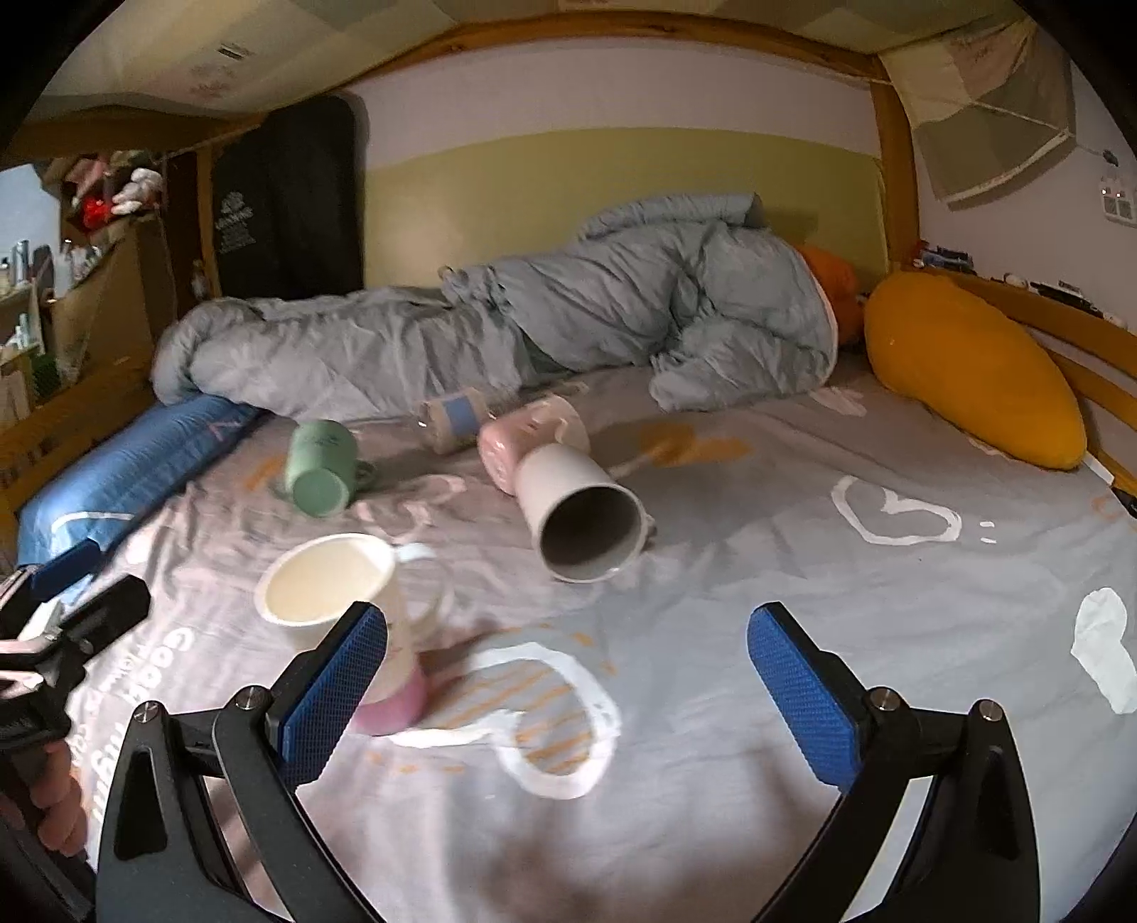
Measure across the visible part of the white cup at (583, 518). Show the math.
True size ≈ 12.5 cm
Opposite edges: (540, 446), (615, 572)
Apparent size = √((615 − 540)² + (572 − 446)²) = 147 px
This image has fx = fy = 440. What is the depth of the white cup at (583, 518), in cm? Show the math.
Depth = focal length × true size ÷ apparent size = 440 × 12.5 ÷ 147 = 37.4 cm
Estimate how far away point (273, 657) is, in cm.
25.8
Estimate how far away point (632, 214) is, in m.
0.795
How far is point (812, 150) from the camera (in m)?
0.781
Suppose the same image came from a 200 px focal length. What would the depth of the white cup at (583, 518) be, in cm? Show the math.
Depth = focal length × true size ÷ apparent size = 200 × 12.5 ÷ 147 = 17.0 cm
